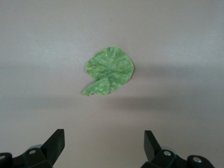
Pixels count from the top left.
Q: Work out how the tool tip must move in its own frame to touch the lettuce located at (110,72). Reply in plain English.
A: To get to the lettuce located at (110,72): 0.3 cm to the right, 8.1 cm up and 19.2 cm forward.
